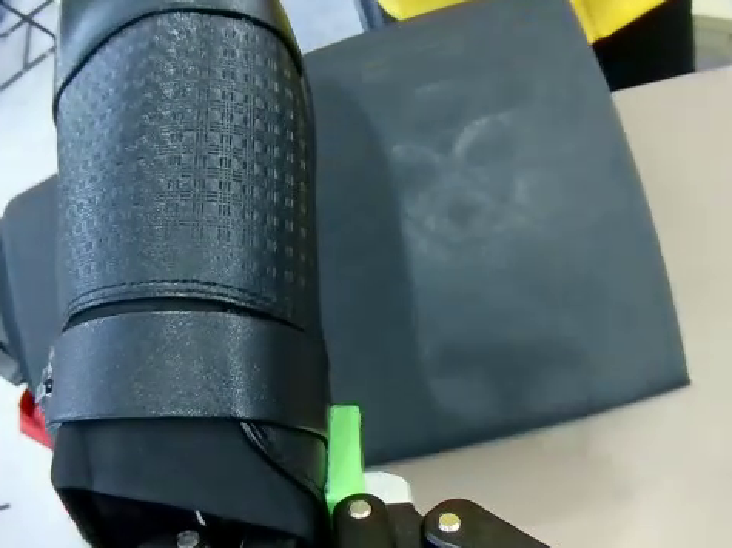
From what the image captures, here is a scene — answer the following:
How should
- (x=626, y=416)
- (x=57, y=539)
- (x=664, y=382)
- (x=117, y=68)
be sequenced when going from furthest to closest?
(x=57, y=539) → (x=626, y=416) → (x=664, y=382) → (x=117, y=68)

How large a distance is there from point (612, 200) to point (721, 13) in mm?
1203

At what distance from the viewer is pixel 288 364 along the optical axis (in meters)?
0.11

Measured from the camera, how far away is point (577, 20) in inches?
11.77

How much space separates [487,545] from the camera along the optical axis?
0.293 feet

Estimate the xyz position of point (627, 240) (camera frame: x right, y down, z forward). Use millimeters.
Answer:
(147, -19, 292)

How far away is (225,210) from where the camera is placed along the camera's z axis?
108 mm

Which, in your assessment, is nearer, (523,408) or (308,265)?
(308,265)

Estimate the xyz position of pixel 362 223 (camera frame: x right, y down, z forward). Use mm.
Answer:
(-2, -29, 323)

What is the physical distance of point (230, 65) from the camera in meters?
0.11

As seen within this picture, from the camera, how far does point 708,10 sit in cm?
106.3

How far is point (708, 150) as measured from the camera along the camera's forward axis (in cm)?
36.7

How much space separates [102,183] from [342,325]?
22.7 cm

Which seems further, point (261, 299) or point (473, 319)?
point (473, 319)

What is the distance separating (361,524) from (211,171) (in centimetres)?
7.5

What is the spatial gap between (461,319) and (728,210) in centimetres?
23.1

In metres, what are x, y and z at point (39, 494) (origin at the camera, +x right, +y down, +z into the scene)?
(-1.076, 0.737, 1.535)

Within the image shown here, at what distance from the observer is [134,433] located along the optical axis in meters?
0.09

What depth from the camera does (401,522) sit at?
103 mm

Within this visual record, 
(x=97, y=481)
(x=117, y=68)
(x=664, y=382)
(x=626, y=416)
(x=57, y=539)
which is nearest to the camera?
(x=97, y=481)

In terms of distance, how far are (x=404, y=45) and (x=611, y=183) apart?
0.480 feet

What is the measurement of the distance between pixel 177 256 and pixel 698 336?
0.36 meters

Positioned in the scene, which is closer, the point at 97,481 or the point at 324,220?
the point at 97,481
